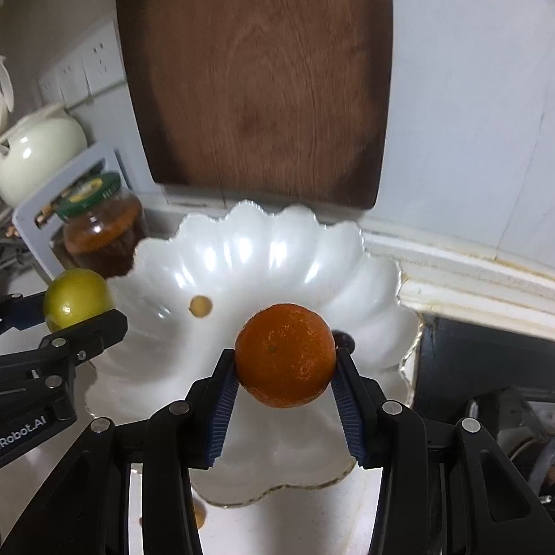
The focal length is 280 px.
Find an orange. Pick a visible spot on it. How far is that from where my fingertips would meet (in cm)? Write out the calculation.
Where the fingertips would meet: pixel (286, 357), depth ≈ 12.9 cm
Orange: pixel (284, 347), depth ≈ 10.2 cm
Ahead = object depth − fingertip depth = 10.2 − 12.9 = -2.7 cm
Right of the fingertips ≈ -0.1 cm
Down from the fingertips ≈ -1.1 cm
Distance = √(ahead² + right² + down²) = √((-2.7)² + (-0.1)² + (-1.1)²) = 2.9 cm
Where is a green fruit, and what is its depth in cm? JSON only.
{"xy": [78, 295], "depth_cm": 11.4}
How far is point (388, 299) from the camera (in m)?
0.22
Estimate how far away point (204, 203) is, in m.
0.35
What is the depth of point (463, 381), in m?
0.21
